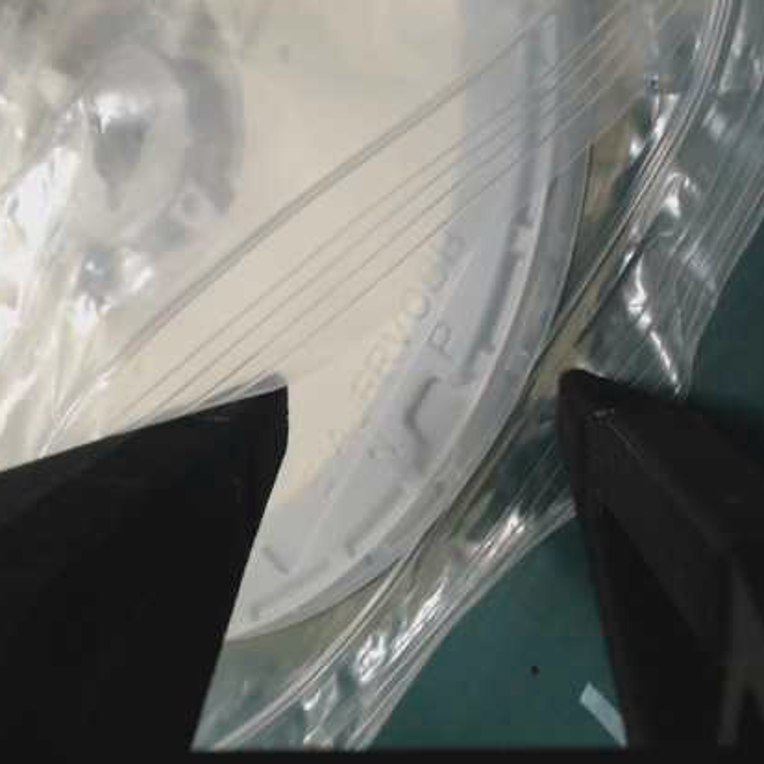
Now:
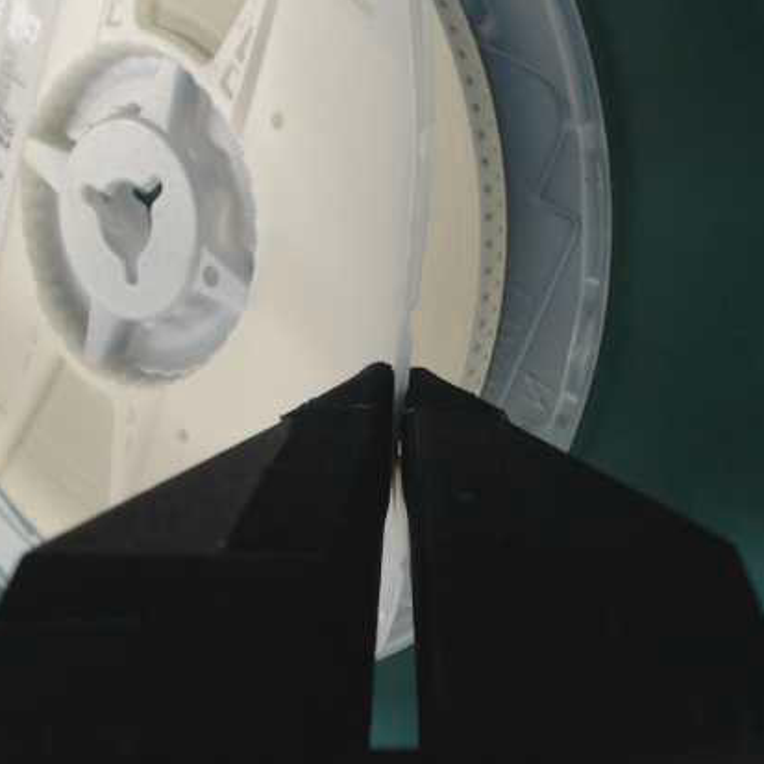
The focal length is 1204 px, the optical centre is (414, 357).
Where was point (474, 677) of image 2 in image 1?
on the gripper
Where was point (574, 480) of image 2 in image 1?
on the gripper
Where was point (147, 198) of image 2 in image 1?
moved
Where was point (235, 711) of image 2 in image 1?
on the gripper
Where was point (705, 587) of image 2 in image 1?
on the gripper
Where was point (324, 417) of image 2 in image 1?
on the gripper
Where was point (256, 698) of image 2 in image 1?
on the gripper
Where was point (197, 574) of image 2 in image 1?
on the gripper
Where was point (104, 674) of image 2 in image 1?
on the gripper
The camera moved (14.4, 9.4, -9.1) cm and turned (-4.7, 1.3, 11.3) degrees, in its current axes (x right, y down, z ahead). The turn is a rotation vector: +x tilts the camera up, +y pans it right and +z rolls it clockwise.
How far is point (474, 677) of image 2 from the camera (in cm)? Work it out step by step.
Match in image 1: it moves with the camera, so can't triangulate
Depth ≈ 7.8 cm
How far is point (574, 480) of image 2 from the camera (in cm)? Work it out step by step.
Match in image 1: it moves with the camera, so can't triangulate
Depth ≈ 10.3 cm
